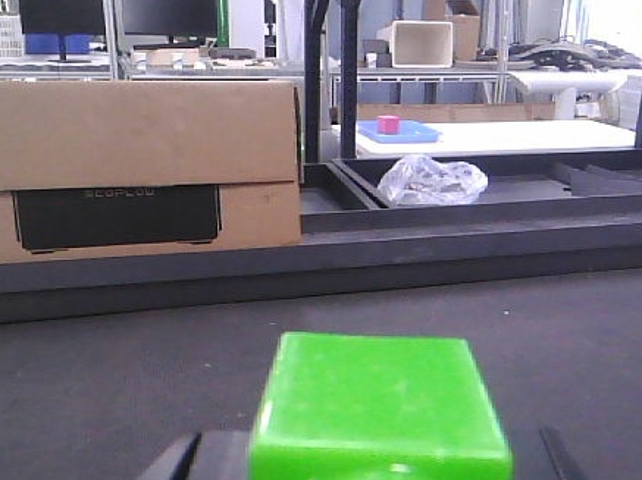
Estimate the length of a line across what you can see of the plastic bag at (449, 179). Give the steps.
Real size ≈ 24.7 cm
Edge pixels: (381, 179), (487, 179)
Size in the image = 487 − 381 = 106 px
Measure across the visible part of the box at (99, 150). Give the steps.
Real size ≈ 20.3 cm
Edge pixels: (98, 82), (103, 255)
Size in the image = √((103 − 98)² + (255 − 82)²) = 173 px
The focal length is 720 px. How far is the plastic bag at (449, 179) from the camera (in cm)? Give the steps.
Distance = focal length × real size ÷ size in the image = 720 × 24.7 ÷ 106 = 167.8 cm
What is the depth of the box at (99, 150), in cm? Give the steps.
Distance = focal length × real size ÷ size in the image = 720 × 20.3 ÷ 173 = 84.5 cm
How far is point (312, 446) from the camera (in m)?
0.086
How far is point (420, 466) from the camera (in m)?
0.086
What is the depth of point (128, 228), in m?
0.885
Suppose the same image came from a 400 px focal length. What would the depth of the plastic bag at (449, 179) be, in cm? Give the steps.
Distance = focal length × real size ÷ size in the image = 400 × 24.7 ÷ 106 = 93.2 cm
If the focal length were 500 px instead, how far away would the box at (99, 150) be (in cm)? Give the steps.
Distance = focal length × real size ÷ size in the image = 500 × 20.3 ÷ 173 = 58.7 cm
